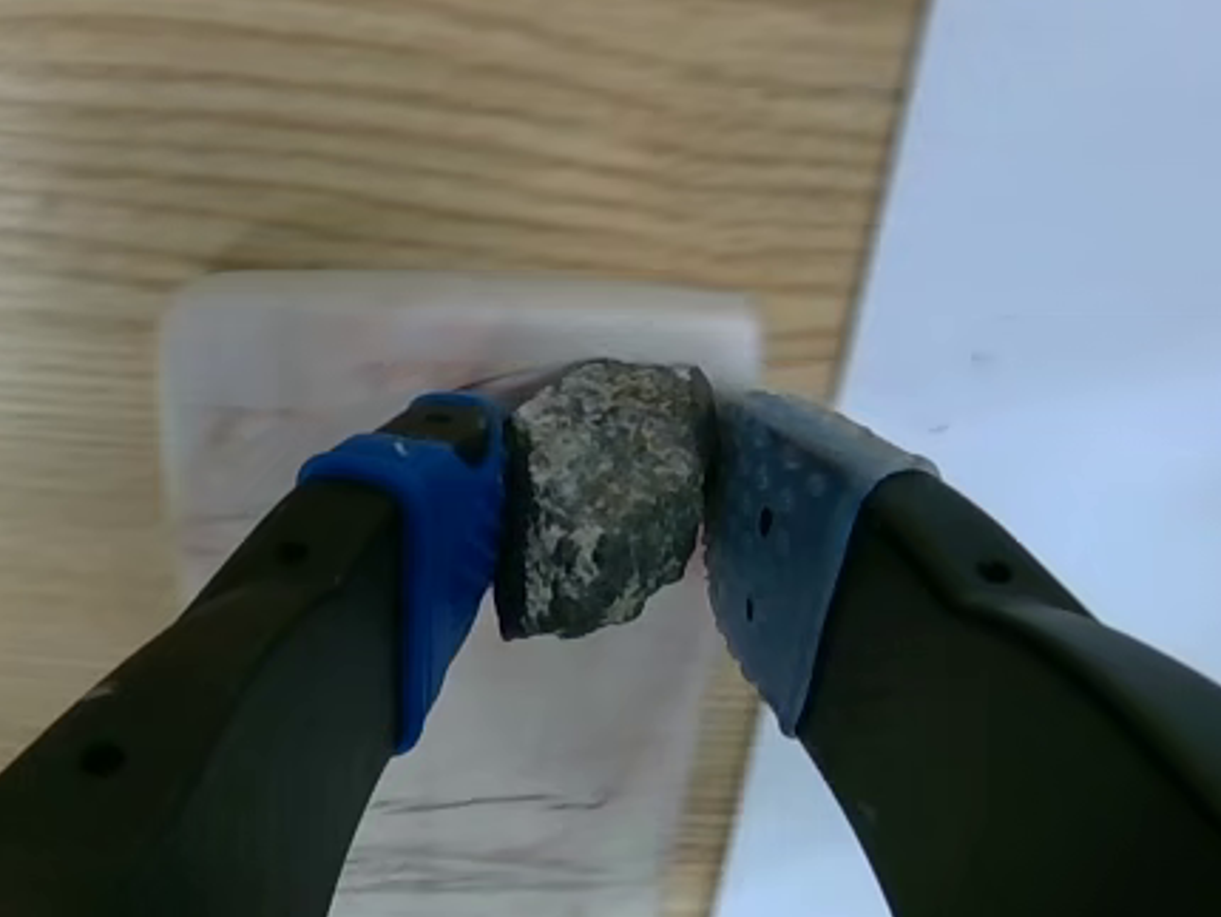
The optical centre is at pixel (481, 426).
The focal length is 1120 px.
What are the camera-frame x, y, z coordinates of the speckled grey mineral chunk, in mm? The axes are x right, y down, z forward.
(15, 2, 124)
